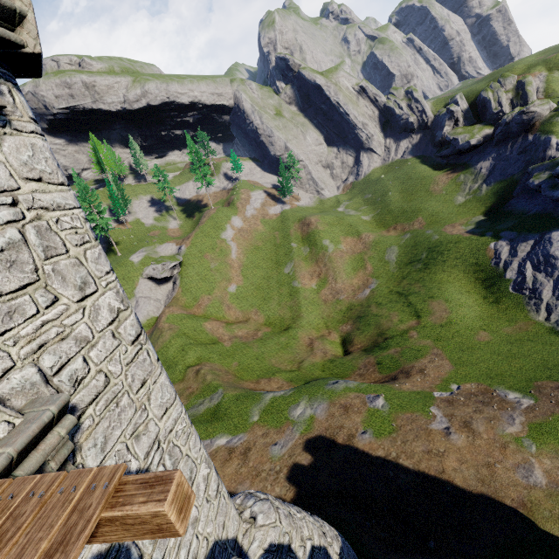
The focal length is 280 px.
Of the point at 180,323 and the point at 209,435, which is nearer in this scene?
the point at 209,435

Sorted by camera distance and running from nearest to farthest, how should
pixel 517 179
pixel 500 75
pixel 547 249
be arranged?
pixel 547 249
pixel 517 179
pixel 500 75

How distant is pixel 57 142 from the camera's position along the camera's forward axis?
2741 inches

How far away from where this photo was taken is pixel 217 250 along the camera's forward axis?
57312mm

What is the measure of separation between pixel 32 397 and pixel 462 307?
41.8 m

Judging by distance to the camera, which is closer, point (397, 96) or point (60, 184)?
point (60, 184)

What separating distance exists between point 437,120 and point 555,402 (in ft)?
218

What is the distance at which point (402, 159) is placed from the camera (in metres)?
69.7

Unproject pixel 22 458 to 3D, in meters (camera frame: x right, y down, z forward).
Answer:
(-2.80, 1.95, 3.04)

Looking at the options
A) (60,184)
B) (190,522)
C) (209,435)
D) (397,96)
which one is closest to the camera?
(60,184)

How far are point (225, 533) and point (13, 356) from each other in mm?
7258

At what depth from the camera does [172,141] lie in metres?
78.0

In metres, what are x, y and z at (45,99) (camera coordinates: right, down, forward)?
(-52.79, -40.76, 63.16)

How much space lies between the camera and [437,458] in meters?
18.4

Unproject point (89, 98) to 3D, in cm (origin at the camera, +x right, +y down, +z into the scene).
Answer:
(-4409, -4207, 6488)

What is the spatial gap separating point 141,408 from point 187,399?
94.7 feet

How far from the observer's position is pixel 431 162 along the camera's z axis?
64.6 meters

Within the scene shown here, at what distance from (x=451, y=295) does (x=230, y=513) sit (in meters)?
38.7

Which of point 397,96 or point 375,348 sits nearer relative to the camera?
point 375,348

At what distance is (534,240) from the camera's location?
116 feet

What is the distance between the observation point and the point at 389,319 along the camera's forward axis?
127ft

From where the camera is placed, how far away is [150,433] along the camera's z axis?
5547 mm

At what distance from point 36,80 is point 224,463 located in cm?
8747
